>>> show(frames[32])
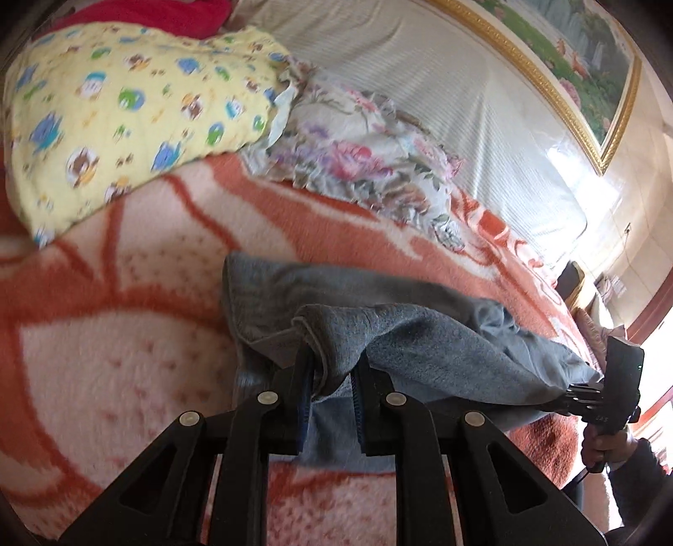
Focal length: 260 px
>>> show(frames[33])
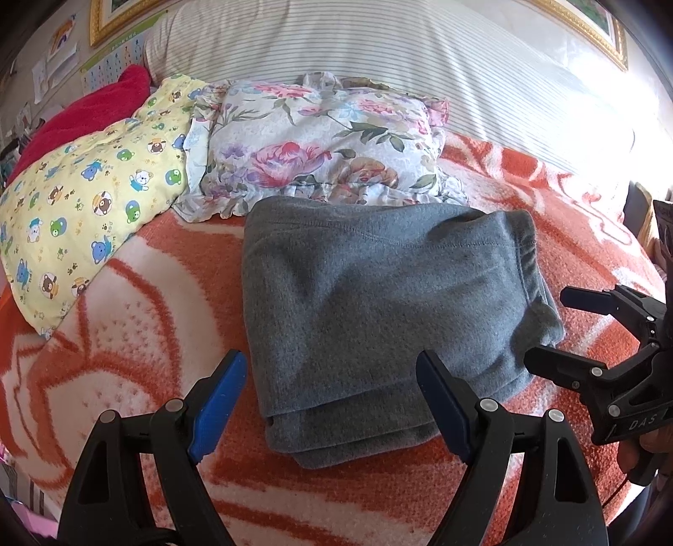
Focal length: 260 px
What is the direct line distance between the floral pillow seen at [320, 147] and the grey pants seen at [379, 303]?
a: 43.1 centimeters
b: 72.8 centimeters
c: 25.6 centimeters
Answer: c
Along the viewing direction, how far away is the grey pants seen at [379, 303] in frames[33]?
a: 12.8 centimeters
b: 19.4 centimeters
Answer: b
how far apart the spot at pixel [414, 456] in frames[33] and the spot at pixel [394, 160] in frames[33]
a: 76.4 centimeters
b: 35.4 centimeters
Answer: b
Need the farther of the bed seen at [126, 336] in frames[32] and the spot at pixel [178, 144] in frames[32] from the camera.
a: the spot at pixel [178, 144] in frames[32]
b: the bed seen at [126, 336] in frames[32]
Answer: a
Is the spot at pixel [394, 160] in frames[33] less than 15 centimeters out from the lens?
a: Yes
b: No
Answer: b
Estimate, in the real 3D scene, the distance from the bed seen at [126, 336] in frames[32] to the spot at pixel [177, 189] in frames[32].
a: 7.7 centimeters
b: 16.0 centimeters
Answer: b
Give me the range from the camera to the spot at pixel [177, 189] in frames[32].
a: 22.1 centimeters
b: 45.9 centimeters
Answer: a
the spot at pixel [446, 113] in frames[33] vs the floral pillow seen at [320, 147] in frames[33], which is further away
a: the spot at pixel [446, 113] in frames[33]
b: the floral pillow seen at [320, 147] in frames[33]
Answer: a
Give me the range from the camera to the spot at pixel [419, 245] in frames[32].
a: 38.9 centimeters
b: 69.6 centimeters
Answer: a
